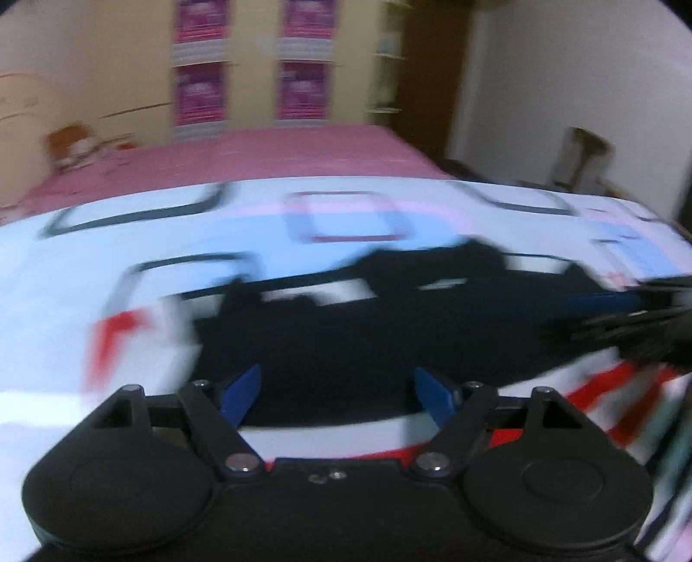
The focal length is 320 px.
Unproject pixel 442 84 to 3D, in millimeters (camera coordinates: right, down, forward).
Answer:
(1004, -2030, 2536)

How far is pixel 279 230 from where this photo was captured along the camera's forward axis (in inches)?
11.69

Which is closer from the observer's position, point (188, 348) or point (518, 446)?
point (518, 446)

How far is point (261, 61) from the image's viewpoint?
5.778 ft

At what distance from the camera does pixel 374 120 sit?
2589mm

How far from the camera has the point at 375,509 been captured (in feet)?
0.165

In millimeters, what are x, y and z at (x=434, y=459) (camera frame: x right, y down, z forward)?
(20, 34, 60)

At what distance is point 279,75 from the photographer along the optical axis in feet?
6.147

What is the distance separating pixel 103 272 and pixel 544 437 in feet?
1.001

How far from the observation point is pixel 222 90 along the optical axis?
1.806 metres

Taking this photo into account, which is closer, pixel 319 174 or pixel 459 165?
pixel 319 174

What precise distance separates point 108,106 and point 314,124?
152.8cm

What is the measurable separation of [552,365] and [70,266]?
401 mm

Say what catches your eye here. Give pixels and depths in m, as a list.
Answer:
- chair (584, 156): 1.693 m
- pink bed cover (260, 156): 1.288 m
- small black shirt (368, 329): 0.198 m
- patterned white bedsheet (65, 303): 0.195 m

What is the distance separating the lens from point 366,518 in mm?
48

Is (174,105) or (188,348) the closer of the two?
(188,348)

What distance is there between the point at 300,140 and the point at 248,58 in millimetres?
941

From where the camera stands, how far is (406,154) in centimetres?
142.9
